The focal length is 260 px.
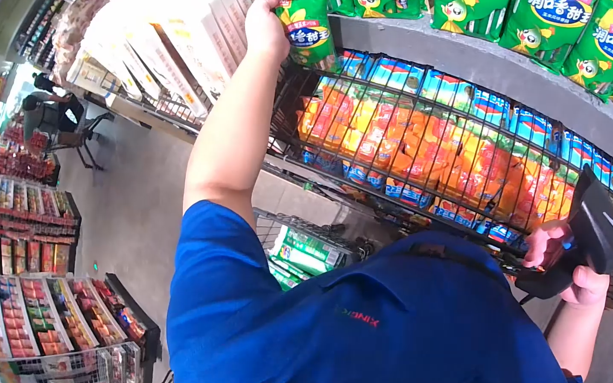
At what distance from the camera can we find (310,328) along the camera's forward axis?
0.616 feet

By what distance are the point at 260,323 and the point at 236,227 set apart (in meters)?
0.10

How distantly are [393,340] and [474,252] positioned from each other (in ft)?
0.73

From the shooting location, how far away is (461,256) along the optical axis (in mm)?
313

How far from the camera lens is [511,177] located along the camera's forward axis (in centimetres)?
37.8

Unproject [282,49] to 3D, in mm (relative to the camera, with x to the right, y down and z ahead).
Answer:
(-39, -199, 331)

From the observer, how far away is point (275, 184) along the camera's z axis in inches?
60.95

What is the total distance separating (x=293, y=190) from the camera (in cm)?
154.6

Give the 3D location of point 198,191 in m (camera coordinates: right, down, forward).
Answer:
(-0.129, -0.001, 0.295)

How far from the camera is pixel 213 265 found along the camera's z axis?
21.4cm

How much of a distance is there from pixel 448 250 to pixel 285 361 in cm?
28.4

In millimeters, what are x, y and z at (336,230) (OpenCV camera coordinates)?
(149, 193, 1292)

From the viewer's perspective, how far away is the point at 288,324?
0.614 feet

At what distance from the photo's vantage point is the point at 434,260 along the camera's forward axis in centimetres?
31.1

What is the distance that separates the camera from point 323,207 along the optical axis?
1.46 meters
